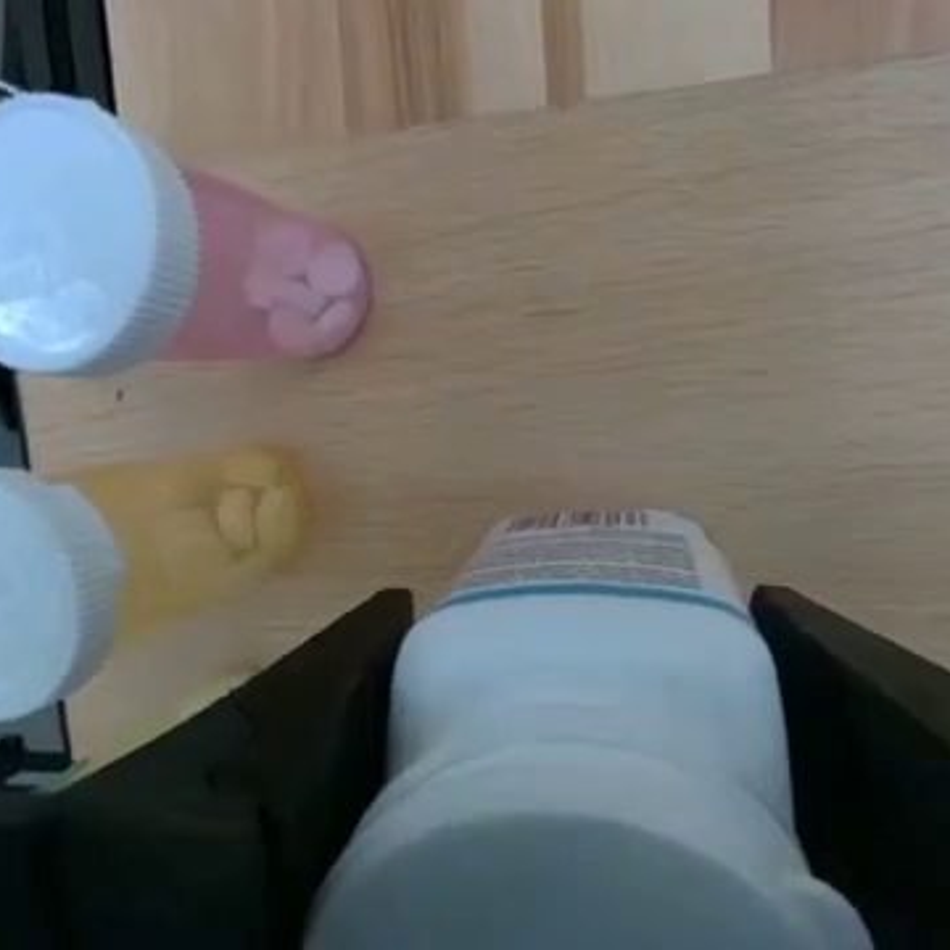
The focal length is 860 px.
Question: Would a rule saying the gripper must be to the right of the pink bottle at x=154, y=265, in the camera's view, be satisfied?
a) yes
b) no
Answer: a)

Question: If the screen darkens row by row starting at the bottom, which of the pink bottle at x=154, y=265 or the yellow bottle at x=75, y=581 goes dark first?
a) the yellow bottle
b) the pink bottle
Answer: a)

